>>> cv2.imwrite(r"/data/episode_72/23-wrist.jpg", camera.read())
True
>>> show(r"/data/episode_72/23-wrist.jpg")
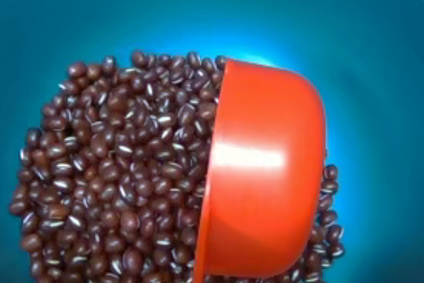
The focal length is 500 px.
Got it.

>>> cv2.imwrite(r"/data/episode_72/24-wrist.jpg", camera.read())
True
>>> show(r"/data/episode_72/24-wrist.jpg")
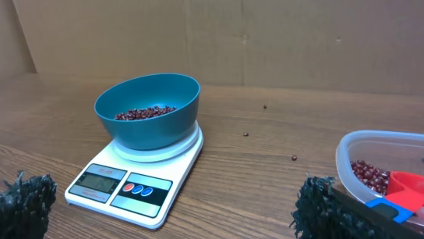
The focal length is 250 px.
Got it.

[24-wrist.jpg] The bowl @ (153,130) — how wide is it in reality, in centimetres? around 13.6 cm
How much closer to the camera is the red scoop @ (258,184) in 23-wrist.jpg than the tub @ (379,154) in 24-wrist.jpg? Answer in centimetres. 16.8 cm
